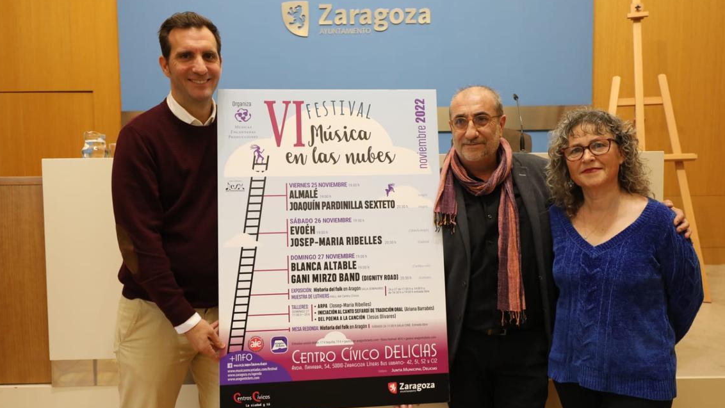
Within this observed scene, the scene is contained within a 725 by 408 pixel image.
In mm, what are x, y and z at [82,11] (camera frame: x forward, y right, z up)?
(4210, -2504, 1726)

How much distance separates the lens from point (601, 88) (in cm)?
435

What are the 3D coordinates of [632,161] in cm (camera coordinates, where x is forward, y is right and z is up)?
(145, 82, 13)

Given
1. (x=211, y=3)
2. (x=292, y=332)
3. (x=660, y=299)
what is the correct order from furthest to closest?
(x=211, y=3)
(x=292, y=332)
(x=660, y=299)

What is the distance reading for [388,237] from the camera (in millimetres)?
1687

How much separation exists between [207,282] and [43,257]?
3.11 ft

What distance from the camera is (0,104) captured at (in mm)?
4260

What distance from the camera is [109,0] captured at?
420cm

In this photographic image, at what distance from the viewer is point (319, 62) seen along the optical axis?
4.31 metres

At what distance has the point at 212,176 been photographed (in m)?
1.62

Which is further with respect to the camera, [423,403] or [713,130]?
[713,130]

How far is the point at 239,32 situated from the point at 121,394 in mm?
3428

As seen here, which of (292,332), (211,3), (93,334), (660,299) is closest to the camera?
(660,299)

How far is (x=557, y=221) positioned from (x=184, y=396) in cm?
165

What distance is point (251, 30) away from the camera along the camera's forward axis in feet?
13.9

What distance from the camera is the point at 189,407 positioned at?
1.99m

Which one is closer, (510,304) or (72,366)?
(510,304)

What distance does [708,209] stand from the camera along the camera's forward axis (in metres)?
4.25

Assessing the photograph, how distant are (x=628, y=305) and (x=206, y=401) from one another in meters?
1.42

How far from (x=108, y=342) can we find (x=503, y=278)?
163 centimetres

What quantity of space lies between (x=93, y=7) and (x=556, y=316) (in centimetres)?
457

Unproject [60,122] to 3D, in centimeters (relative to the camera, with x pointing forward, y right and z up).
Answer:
(431, -277, 75)

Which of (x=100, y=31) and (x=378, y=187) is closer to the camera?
(x=378, y=187)
